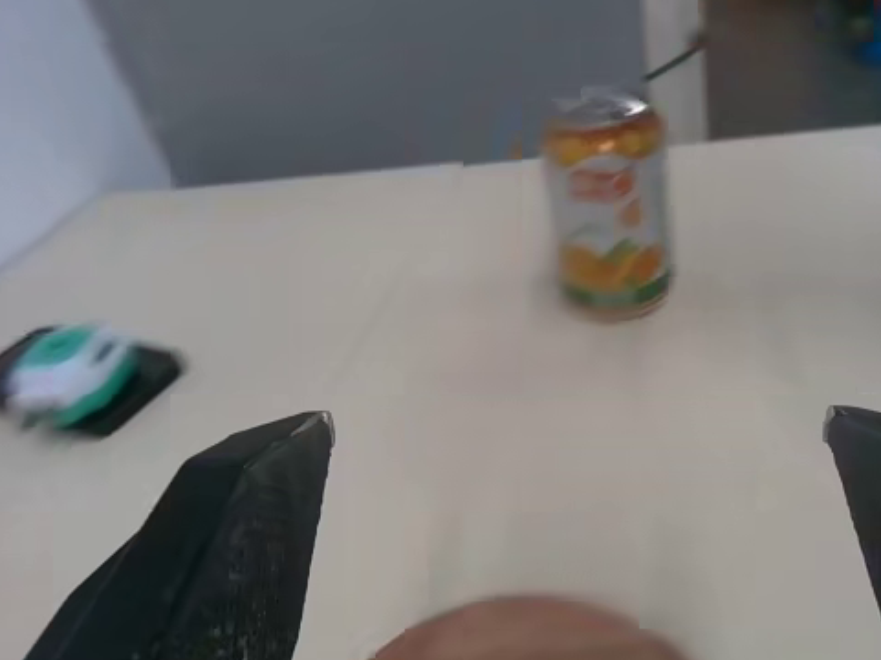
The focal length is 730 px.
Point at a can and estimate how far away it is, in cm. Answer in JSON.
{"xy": [609, 200], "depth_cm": 36.8}
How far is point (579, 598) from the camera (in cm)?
28.7
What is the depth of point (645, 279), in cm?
40.3
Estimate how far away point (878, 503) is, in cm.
8.9
